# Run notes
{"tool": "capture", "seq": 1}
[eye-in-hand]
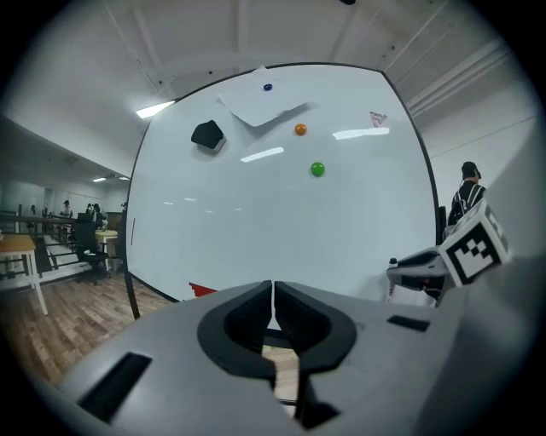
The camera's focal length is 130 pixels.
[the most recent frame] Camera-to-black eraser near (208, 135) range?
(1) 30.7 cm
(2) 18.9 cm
1
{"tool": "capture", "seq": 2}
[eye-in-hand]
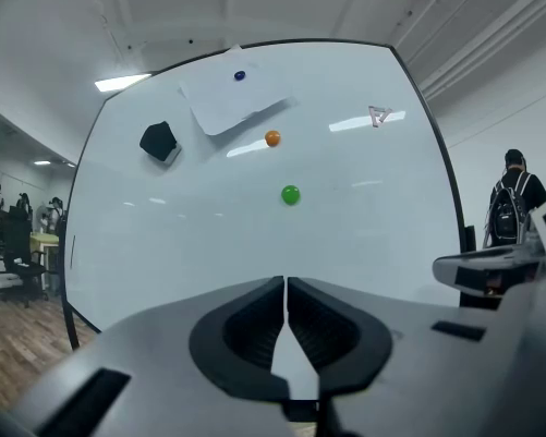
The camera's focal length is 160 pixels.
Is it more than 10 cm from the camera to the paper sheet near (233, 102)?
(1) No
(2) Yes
2
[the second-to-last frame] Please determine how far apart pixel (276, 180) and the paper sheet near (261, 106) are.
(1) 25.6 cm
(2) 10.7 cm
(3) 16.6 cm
1
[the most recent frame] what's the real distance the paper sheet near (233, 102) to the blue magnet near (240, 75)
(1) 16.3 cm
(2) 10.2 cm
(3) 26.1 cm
2
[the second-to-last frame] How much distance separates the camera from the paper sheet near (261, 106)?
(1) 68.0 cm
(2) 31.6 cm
2
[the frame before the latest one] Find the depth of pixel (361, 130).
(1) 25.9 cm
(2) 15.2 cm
1
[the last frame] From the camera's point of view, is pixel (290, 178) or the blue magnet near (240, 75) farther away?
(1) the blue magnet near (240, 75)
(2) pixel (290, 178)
1
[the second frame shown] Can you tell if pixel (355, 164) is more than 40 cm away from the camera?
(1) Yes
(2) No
2
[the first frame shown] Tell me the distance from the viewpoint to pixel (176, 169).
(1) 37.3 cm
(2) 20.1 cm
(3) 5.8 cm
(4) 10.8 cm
1
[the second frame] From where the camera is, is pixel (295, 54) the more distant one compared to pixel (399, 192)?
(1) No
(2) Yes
2
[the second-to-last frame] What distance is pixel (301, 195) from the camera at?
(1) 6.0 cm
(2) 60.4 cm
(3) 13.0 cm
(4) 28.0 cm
4
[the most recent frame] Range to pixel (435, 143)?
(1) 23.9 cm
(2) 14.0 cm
1
